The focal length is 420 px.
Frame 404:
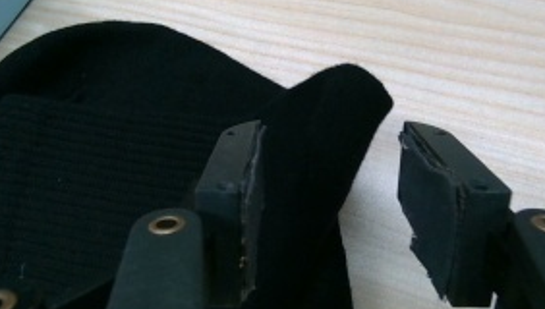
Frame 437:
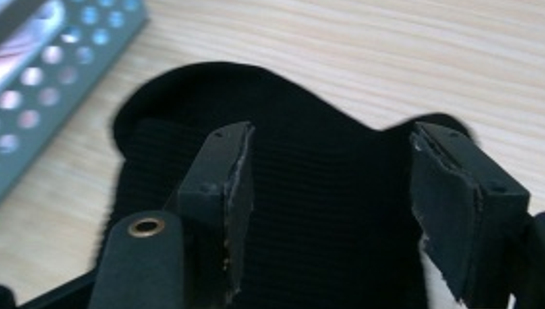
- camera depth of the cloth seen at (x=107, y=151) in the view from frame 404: 15.1 cm
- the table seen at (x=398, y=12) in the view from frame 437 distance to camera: 25.9 cm
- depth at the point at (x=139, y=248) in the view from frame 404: 6.4 cm
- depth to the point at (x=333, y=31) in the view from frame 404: 20.1 cm
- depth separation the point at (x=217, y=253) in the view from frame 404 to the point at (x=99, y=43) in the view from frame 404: 10.2 cm
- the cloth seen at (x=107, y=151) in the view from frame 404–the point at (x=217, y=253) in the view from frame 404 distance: 9.2 cm
